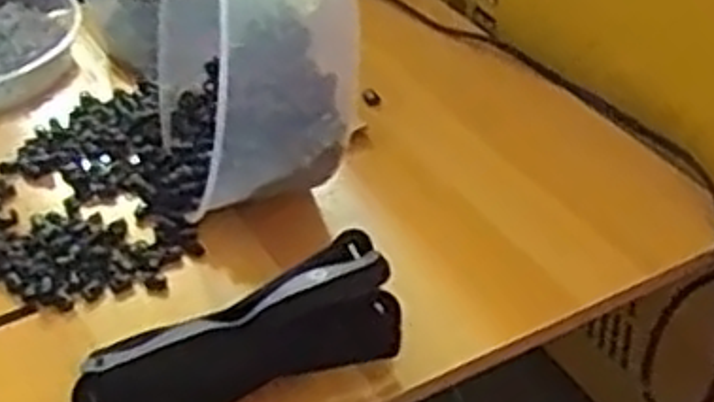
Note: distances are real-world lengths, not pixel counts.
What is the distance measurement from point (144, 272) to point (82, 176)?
0.136 meters

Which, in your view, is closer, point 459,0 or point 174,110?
point 174,110

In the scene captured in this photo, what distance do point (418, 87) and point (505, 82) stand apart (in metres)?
0.083

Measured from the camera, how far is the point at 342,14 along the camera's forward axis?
2.768ft

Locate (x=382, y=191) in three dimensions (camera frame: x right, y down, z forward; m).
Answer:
(0.024, -0.009, 1.125)

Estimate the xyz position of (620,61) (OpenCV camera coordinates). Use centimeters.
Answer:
(25.5, -13.6, 114.3)

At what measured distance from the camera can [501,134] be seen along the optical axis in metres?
1.118

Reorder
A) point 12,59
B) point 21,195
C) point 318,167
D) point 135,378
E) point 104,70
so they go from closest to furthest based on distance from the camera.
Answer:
1. point 135,378
2. point 318,167
3. point 21,195
4. point 12,59
5. point 104,70

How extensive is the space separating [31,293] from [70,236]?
2.57 inches

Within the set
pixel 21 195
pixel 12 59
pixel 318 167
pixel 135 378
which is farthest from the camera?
pixel 12 59

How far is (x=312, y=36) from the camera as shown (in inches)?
33.83

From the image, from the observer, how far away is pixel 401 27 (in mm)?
1113

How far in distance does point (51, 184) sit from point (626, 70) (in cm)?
57.4

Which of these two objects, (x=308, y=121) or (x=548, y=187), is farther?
(x=548, y=187)

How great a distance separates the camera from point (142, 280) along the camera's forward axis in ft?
2.655

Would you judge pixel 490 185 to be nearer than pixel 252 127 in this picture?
No

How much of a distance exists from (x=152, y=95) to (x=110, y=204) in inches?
5.39

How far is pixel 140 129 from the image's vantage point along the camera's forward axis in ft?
3.101

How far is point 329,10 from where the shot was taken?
856mm

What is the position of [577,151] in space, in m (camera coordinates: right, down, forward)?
(0.207, -0.046, 1.104)

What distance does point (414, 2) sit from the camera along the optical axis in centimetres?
110.4

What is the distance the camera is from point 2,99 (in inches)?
38.69

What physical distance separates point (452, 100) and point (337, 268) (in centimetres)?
44.0
